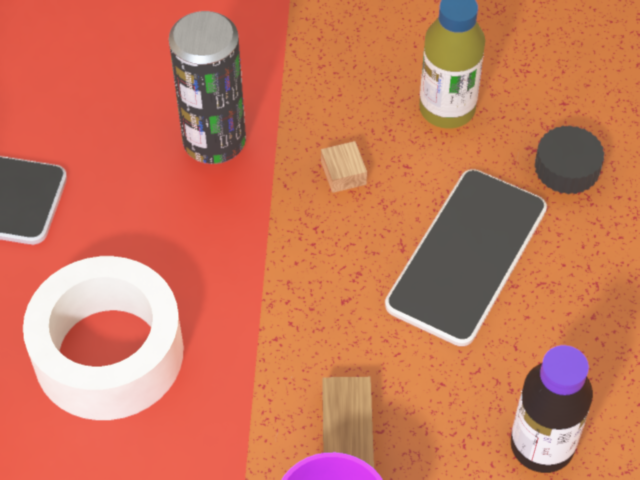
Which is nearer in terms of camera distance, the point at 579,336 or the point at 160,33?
the point at 579,336

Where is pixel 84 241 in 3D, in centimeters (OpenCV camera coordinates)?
(-18.8, 0.1, 113.7)

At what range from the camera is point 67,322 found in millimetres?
1083

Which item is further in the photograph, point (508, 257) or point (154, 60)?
point (154, 60)

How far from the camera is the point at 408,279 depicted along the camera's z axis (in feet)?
3.633

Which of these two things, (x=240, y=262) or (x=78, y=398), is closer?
(x=78, y=398)

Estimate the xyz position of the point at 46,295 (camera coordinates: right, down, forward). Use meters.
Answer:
(-0.202, 0.041, 1.053)

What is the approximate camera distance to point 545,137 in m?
1.167

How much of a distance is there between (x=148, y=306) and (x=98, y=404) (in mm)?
83

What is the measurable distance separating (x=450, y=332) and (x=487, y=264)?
0.226ft

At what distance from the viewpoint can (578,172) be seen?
1.147m

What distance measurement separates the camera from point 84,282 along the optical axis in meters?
1.062

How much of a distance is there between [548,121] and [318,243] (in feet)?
0.753

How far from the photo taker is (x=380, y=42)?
1253mm

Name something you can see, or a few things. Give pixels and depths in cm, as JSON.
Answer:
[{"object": "phone", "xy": [466, 257], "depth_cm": 111.9}]

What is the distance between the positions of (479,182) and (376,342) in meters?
0.168

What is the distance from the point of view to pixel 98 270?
1065mm

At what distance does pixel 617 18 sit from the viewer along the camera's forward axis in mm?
1268
